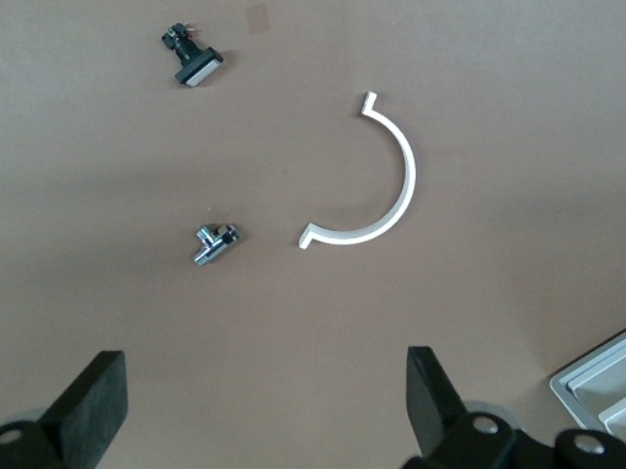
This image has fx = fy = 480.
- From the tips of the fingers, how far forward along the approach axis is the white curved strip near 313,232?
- 38.3 cm.
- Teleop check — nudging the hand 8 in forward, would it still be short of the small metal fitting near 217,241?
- Yes.
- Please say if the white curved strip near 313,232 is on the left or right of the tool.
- Right.
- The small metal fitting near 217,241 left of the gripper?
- Yes.
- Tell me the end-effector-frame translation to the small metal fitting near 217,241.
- 8.5 cm left / 4.3 cm down / 38.4 cm forward.
